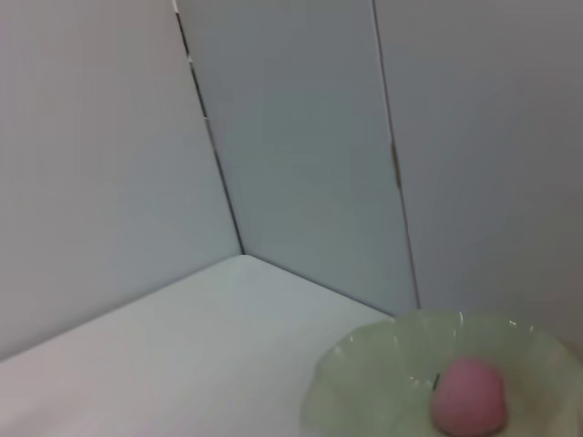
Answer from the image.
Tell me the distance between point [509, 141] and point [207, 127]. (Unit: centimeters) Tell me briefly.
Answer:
The distance is about 52.3 cm.
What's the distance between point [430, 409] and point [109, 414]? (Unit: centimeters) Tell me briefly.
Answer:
33.3 cm
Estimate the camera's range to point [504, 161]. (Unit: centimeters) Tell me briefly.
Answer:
It's roughly 44.0 cm from the lens.
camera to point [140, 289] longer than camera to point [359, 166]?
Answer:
Yes.
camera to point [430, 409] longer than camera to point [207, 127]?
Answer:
No.
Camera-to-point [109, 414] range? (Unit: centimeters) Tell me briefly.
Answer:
58.5 cm from the camera.
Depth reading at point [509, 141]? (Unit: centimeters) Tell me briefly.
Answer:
Roughly 42.8 cm.
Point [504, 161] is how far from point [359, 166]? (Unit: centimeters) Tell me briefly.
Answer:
It's about 17.6 cm.
